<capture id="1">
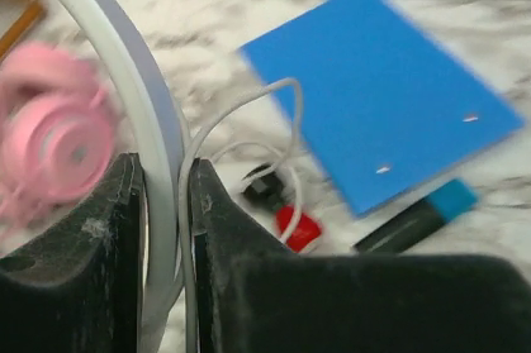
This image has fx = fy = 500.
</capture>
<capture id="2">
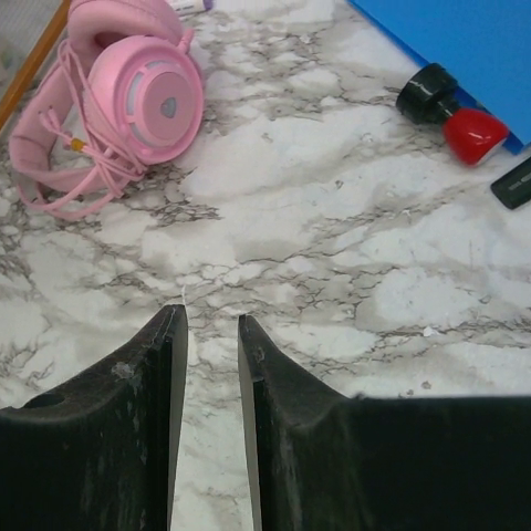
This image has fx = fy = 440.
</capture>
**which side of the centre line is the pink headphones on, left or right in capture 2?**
left

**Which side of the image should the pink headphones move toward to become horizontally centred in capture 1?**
right

